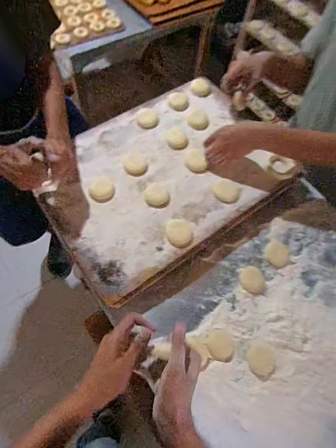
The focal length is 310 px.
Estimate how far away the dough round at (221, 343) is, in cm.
66.6
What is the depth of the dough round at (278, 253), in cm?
76.4
